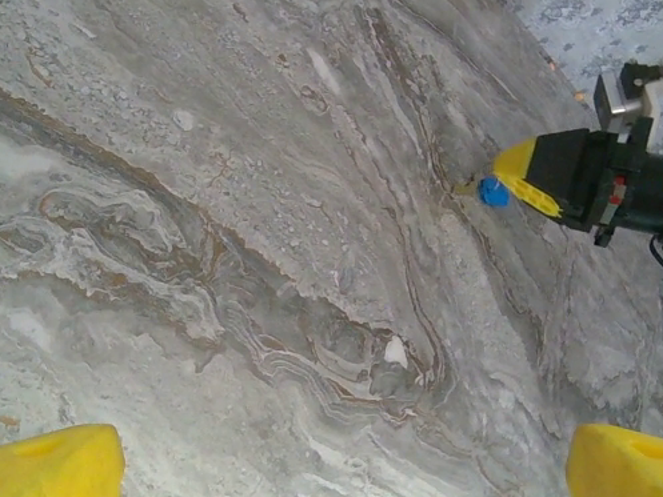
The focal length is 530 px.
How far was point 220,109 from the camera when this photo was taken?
10.44 inches

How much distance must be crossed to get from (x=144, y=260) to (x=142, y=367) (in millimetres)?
44

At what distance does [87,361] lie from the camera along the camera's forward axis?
0.20 metres

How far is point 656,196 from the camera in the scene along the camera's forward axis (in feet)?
1.15

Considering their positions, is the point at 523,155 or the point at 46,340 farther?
the point at 523,155

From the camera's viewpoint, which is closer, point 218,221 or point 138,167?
point 138,167

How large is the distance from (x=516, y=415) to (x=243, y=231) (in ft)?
0.90

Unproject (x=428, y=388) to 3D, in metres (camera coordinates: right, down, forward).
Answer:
(0.062, 0.090, 0.333)

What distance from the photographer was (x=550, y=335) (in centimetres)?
47.3

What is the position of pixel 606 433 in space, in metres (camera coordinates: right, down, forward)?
(0.044, 0.029, 0.081)

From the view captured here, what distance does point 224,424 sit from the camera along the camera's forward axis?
0.749ft

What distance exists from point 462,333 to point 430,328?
38 mm

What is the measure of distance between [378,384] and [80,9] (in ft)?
0.78

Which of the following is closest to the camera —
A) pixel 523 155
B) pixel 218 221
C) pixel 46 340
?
pixel 46 340

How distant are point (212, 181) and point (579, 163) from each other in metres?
0.27

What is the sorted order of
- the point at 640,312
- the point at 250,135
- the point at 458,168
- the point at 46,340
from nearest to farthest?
the point at 46,340
the point at 250,135
the point at 458,168
the point at 640,312

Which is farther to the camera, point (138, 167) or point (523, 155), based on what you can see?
point (523, 155)

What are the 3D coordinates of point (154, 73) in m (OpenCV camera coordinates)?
(-0.082, -0.081, 0.243)

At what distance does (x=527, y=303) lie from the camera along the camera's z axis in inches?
17.88

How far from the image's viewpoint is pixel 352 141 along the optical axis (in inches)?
13.11

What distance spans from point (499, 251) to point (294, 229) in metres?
0.23

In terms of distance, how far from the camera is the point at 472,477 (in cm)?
34.6

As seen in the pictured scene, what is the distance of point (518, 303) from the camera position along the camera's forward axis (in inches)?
17.41
